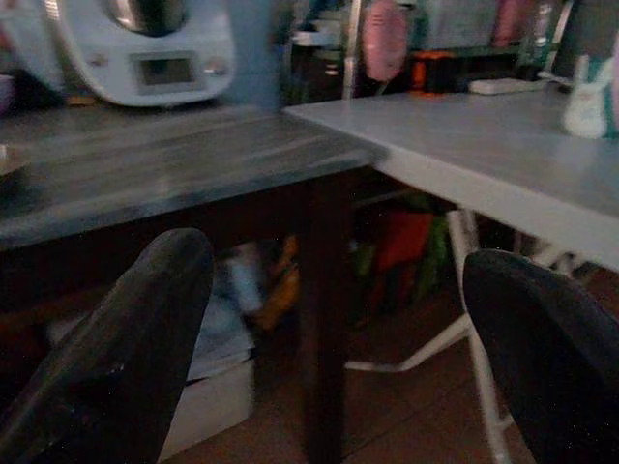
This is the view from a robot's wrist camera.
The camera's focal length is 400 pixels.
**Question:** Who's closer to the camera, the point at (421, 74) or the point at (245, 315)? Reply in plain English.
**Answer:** The point at (421, 74).

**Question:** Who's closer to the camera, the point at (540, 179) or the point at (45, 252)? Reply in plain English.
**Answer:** The point at (45, 252).

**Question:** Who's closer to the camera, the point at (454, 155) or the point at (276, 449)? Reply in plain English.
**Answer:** The point at (454, 155).

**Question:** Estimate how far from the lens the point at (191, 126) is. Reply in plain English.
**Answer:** 59.5 cm from the camera.

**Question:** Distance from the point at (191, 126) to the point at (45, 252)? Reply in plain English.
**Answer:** They're about 32.1 cm apart.

